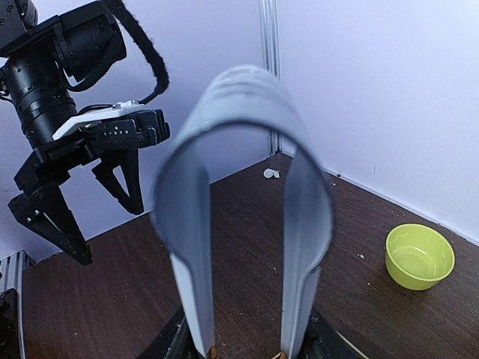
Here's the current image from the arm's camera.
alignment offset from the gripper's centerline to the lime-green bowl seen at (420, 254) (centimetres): 27.9 right and 15.5 down
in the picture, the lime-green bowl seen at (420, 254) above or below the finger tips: above
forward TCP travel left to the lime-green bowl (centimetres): 18.6
